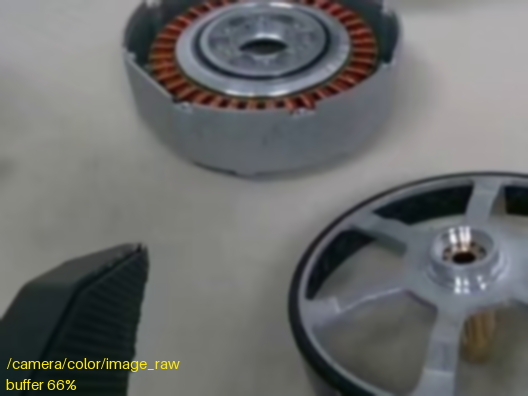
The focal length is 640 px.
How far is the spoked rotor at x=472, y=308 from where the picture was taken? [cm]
13.0
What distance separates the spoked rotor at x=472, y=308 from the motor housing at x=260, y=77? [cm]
10.2
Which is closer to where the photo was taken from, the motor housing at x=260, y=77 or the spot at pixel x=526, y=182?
spot at pixel x=526, y=182
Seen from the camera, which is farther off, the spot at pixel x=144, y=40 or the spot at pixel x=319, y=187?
spot at pixel x=144, y=40
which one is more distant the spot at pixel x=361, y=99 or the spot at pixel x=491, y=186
spot at pixel x=361, y=99
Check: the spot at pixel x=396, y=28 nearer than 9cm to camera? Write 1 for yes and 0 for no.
0
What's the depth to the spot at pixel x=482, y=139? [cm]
20.1
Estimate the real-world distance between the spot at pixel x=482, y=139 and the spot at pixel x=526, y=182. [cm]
4.7
